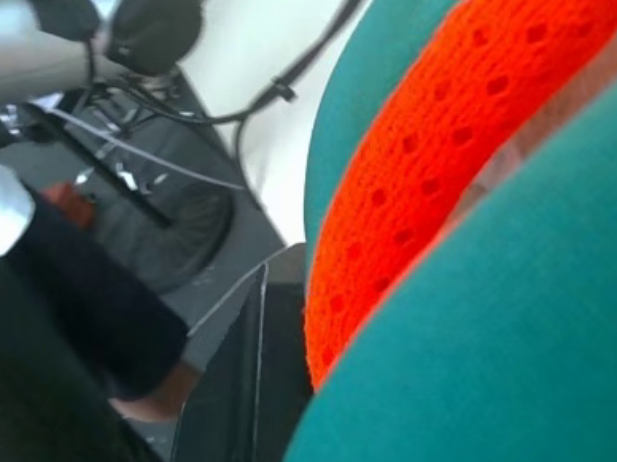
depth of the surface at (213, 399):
6.9 cm
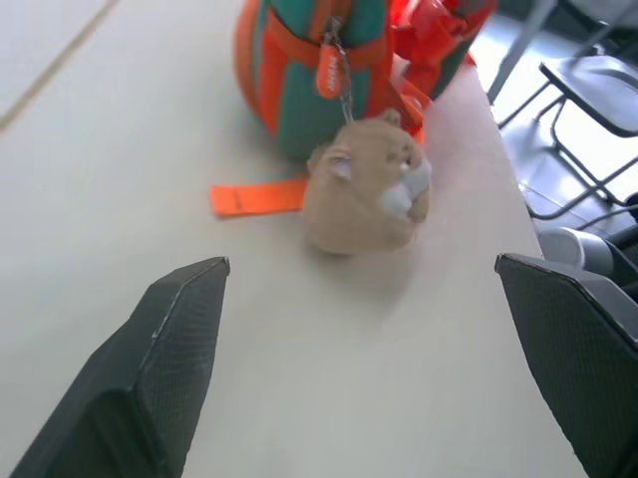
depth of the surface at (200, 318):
8.1 cm
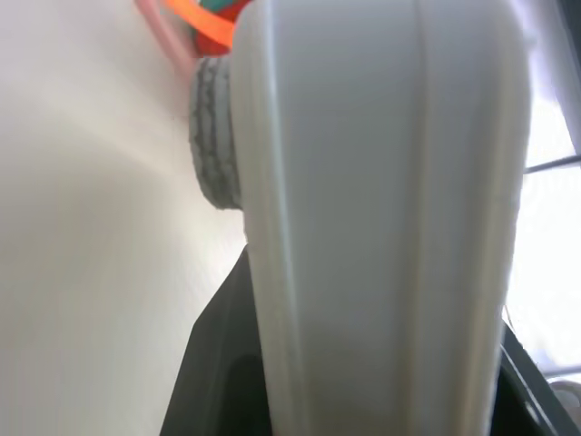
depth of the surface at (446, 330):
6.2 cm
